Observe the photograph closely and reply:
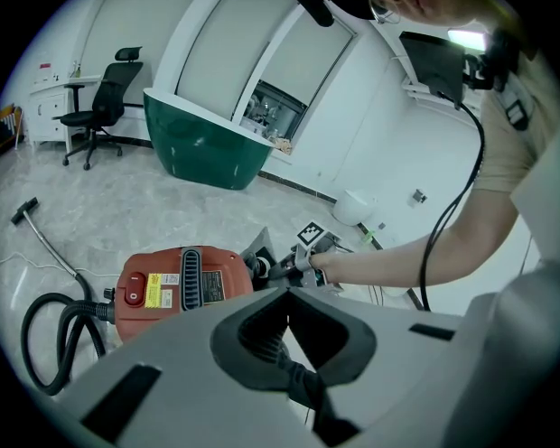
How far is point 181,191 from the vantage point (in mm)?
944

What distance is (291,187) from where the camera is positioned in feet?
6.892

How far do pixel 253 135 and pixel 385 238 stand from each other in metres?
2.319

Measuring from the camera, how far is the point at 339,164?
2.022 meters

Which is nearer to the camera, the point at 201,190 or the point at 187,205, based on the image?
the point at 187,205

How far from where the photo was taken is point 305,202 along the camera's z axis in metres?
1.896

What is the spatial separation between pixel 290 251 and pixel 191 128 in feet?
3.759

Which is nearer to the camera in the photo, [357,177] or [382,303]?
[382,303]

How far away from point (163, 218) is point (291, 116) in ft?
6.117

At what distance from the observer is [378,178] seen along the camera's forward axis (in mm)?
1980

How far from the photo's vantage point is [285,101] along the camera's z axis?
1.413 m

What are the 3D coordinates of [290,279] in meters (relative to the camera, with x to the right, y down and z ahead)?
(0.024, 0.133, 0.313)

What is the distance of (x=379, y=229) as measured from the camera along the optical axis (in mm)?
1908

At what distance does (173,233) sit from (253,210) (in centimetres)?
66.5

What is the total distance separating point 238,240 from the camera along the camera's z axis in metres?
0.879

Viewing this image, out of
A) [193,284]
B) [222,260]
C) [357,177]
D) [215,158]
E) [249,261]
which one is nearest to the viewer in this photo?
[193,284]

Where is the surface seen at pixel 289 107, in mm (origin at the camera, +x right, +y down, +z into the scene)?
(113, -1530, 1482)

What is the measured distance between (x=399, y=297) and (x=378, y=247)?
855mm

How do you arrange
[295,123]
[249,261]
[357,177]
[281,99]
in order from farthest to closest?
[357,177]
[295,123]
[281,99]
[249,261]

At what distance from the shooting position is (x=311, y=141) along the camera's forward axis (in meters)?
1.692

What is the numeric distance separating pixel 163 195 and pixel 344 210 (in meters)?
2.077

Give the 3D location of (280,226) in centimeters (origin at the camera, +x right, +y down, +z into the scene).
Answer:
(0.4, 2.0, 121.3)

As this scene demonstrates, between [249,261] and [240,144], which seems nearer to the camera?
[249,261]
